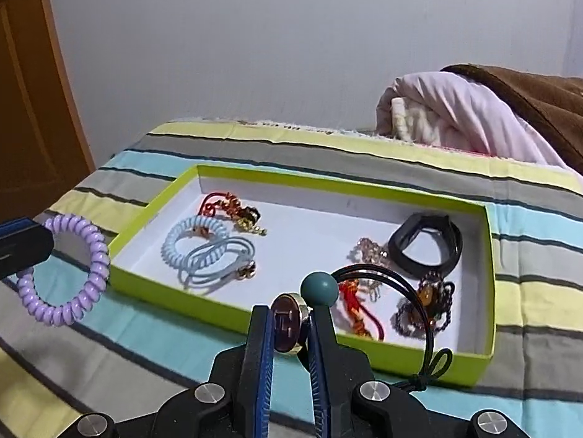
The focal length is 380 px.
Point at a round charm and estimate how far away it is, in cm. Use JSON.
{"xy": [287, 323], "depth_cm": 11.8}
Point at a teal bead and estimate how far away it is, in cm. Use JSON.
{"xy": [318, 289], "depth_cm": 12.5}
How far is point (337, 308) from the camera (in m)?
0.255
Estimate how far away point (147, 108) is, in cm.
130.7
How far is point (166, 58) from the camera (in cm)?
120.3
